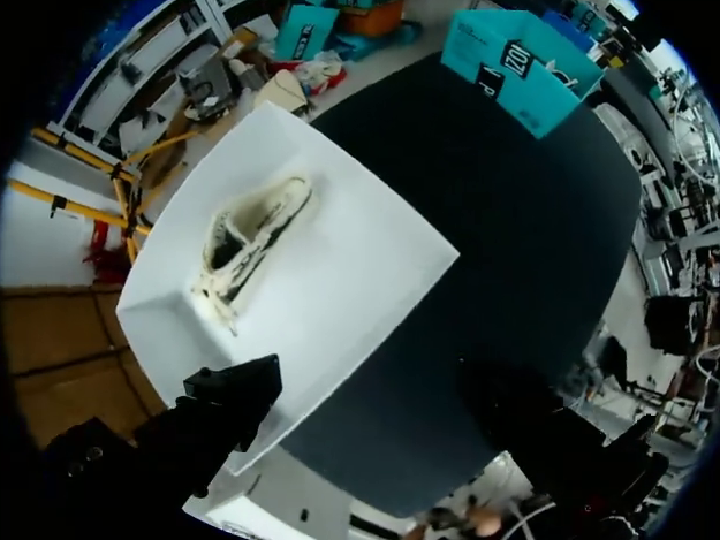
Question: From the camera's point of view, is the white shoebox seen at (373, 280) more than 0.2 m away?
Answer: yes

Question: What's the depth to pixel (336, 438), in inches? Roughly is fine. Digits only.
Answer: 13

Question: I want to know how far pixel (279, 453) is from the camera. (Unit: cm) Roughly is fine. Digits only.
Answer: 86

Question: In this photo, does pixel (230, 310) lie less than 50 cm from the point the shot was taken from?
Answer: yes

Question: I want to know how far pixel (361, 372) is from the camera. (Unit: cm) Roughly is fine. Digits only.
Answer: 34

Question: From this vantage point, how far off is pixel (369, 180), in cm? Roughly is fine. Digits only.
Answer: 23

